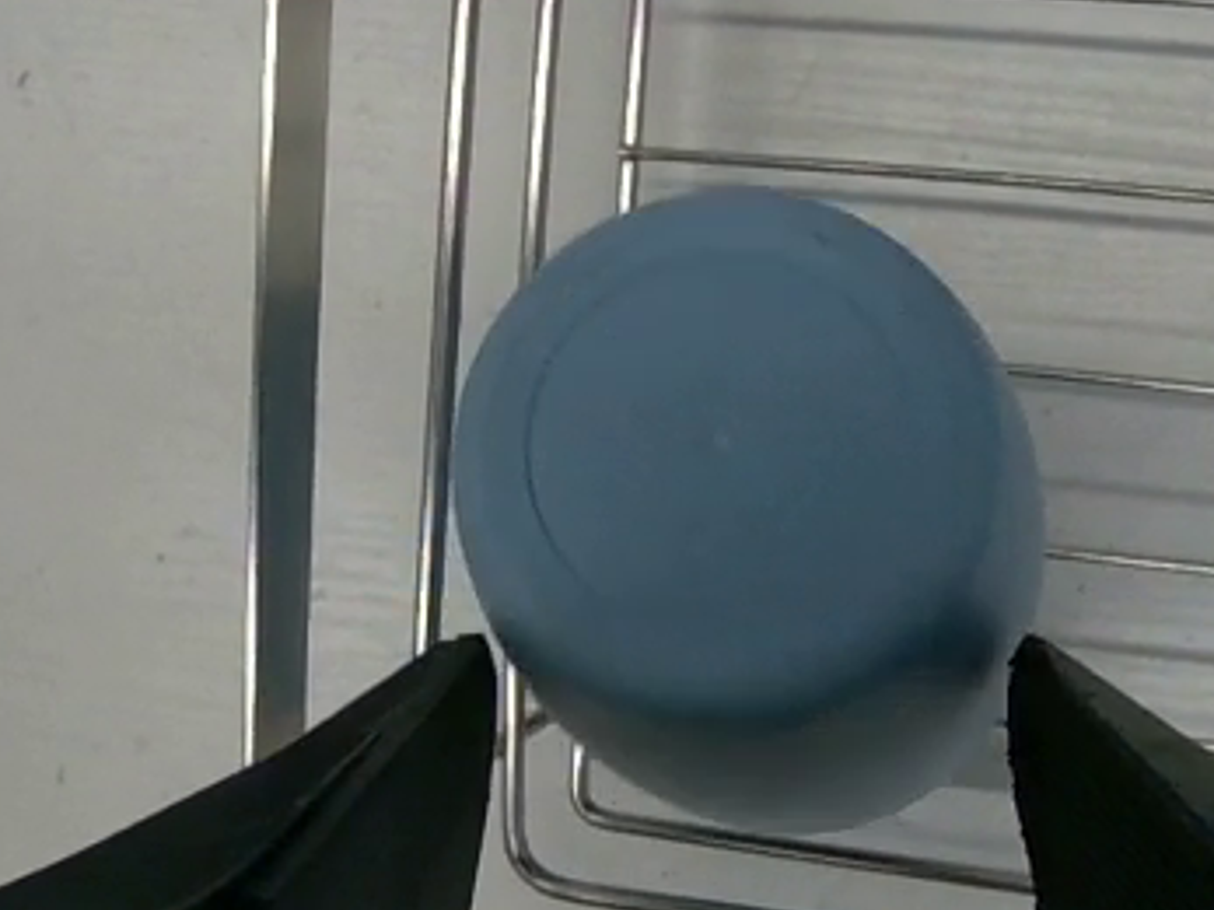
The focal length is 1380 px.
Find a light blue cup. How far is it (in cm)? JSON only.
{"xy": [746, 470], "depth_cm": 13.3}
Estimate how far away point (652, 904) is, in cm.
27.5
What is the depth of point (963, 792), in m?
0.264
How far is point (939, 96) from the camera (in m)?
0.248
